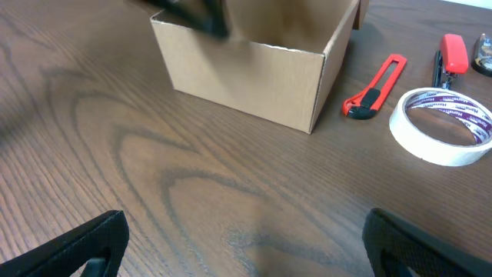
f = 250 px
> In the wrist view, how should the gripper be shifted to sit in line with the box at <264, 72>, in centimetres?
right by 1.9 cm / up by 2.8 cm
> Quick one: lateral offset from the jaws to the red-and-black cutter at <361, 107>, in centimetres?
right by 13.3 cm
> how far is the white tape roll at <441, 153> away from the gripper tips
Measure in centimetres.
23.3 cm
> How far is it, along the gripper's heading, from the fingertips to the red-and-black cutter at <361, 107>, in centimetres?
20.2 cm
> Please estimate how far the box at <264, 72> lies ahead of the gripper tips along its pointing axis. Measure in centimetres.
17.4 cm
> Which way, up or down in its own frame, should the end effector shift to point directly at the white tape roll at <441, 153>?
down
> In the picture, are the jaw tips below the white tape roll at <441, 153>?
yes
